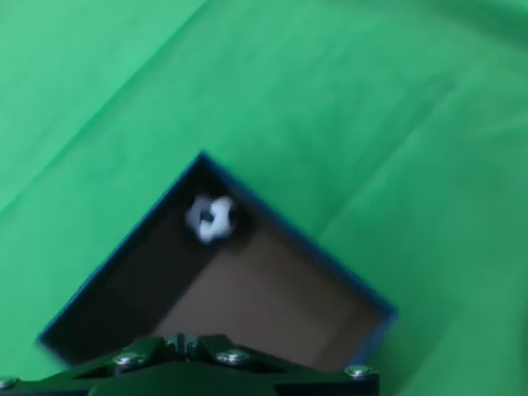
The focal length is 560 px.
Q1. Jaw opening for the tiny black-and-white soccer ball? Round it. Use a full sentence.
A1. The width across the tiny black-and-white soccer ball works out to 1 inch.

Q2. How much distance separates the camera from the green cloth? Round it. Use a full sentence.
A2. From the viewpoint of this photo, the green cloth is 16 inches away.

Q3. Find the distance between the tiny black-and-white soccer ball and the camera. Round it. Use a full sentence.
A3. Seen from the camera, the tiny black-and-white soccer ball lies at a depth of 14 inches.

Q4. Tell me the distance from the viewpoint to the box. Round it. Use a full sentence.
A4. In camera coordinates, the box has a depth of 15 inches.

